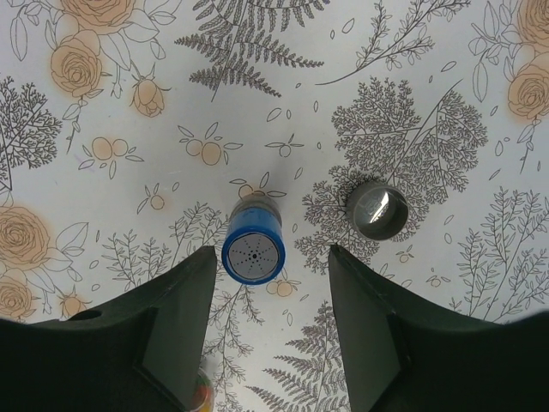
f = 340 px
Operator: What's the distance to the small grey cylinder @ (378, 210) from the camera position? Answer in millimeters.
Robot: 199 millimeters
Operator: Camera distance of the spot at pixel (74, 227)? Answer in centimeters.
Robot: 19.9 centimeters
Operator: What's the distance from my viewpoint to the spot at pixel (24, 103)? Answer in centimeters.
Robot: 18.0 centimeters
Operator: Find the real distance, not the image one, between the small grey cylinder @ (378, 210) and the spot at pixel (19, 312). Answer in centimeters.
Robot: 23.3 centimeters
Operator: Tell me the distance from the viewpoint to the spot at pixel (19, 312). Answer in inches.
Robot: 8.3 inches
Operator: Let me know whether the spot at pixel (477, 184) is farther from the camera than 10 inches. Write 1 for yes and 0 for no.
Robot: 0
